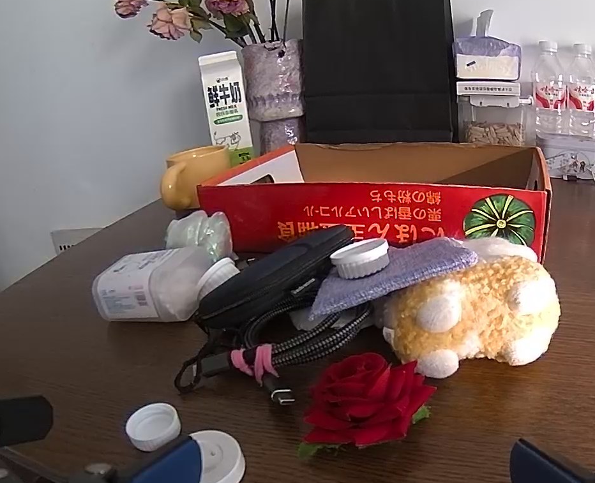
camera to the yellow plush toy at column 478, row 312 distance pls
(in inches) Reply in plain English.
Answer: The depth of the yellow plush toy at column 478, row 312 is 9.2 inches.
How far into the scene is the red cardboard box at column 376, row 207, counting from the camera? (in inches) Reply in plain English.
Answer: In this image, the depth of the red cardboard box at column 376, row 207 is roughly 15.4 inches.
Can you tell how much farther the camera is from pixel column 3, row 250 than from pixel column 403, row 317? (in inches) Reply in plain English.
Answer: Along the viewing axis, pixel column 3, row 250 lies beyond pixel column 403, row 317 by 51.9 inches.
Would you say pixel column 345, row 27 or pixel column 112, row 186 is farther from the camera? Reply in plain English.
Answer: Of pixel column 345, row 27 and pixel column 112, row 186, the one farther from the camera is pixel column 112, row 186.
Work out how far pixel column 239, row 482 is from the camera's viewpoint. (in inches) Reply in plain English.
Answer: In this image, the depth of pixel column 239, row 482 is roughly 7.7 inches.
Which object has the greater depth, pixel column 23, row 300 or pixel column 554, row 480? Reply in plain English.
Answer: As for pixel column 23, row 300 and pixel column 554, row 480, the farther away is pixel column 23, row 300.
